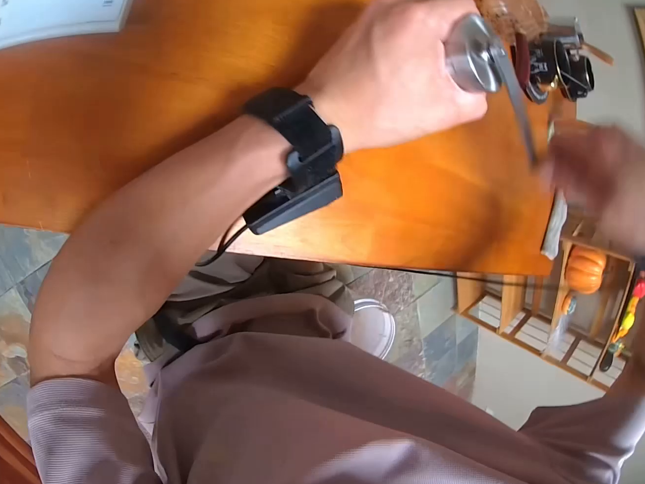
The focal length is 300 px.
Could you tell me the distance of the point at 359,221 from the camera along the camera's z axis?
10.64 inches

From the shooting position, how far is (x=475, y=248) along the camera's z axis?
1.226ft

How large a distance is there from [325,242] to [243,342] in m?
0.16

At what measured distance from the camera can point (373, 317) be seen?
3.437 ft

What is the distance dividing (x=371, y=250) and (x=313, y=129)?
0.17m

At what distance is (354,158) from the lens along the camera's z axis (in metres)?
0.25

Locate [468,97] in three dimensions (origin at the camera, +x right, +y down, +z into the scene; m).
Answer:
(0.086, -0.086, 0.150)

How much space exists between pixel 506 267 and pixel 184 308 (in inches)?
19.15

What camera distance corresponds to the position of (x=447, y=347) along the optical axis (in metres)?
1.75

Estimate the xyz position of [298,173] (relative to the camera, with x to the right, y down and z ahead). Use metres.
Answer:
(-0.012, -0.035, 0.153)

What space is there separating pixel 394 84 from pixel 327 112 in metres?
0.04

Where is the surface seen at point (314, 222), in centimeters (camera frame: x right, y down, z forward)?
(-0.6, -1.6, 24.9)

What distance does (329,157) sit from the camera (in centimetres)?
15.7

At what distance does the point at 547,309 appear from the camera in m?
1.27

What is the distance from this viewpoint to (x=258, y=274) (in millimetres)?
407

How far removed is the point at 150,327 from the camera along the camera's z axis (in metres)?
0.32

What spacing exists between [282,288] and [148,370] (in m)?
0.22
